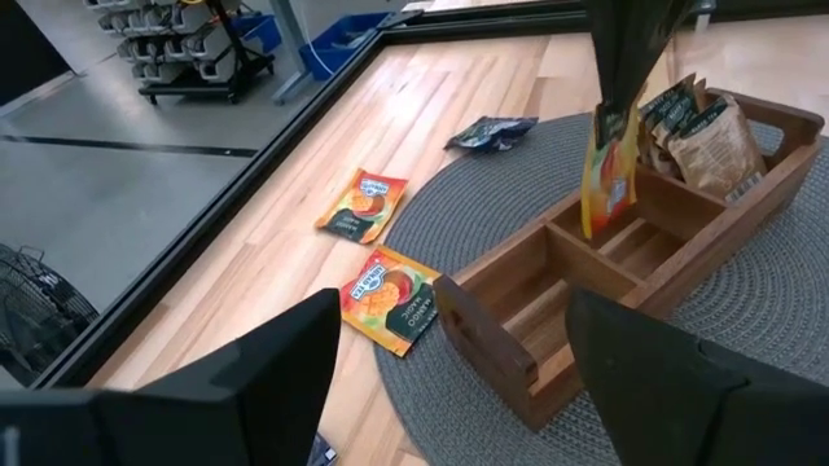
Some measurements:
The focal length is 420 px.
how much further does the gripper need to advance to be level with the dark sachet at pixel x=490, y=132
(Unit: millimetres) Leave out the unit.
303
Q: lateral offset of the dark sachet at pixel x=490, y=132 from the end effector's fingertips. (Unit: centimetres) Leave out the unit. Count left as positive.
-5.6
